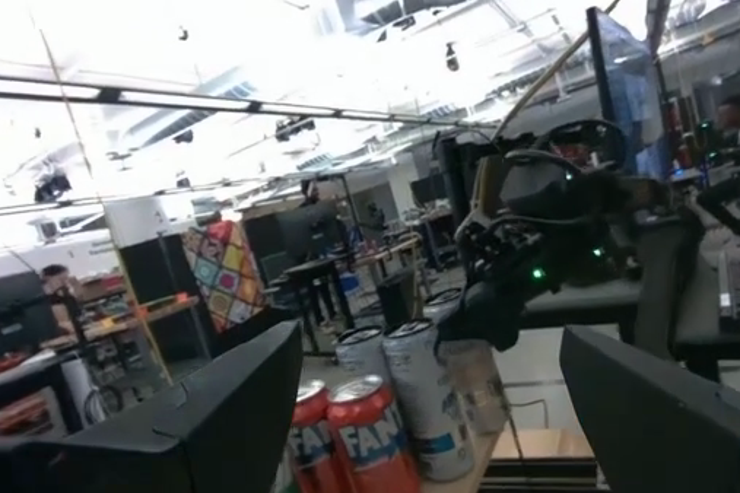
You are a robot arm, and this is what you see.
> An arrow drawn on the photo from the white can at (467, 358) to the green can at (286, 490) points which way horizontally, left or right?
left
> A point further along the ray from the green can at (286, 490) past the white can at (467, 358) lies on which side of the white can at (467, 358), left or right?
right
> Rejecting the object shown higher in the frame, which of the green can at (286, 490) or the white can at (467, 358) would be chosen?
the green can
